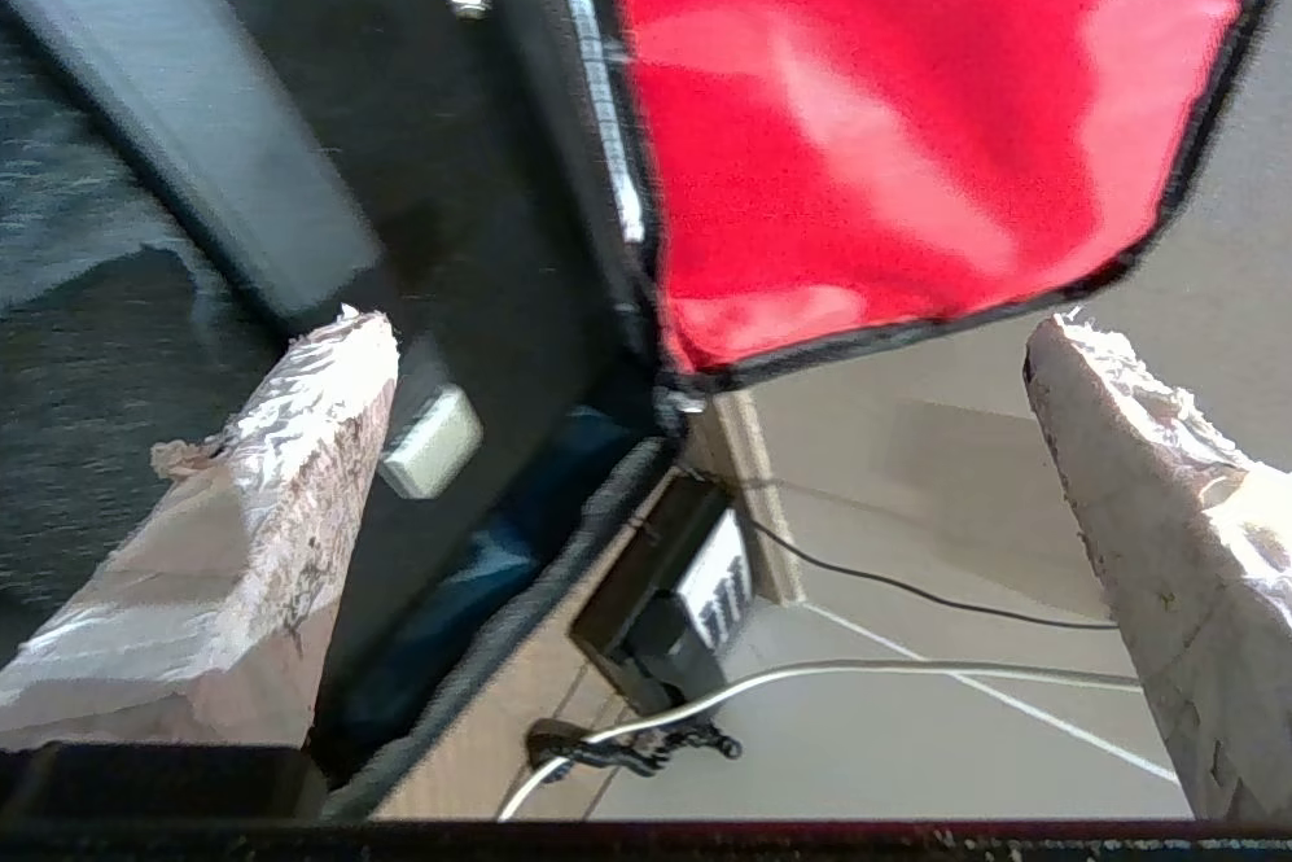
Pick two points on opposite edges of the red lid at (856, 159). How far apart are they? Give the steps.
True size ≈ 17.5 cm
Endpoints: (649, 159), (1196, 159)
Size in pixels = 1196 − 649 = 547 px
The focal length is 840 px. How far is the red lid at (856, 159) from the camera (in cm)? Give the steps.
Distance from the camera = focal length × true size ÷ size in pixels = 840 × 17.5 ÷ 547 = 26.9 cm
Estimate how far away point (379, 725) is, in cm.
24.5
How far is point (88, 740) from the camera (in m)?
0.062
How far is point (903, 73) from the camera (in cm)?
24.3
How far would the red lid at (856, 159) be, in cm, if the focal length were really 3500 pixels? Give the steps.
Distance from the camera = focal length × true size ÷ size in pixels = 3500 × 17.5 ÷ 547 = 112.0 cm
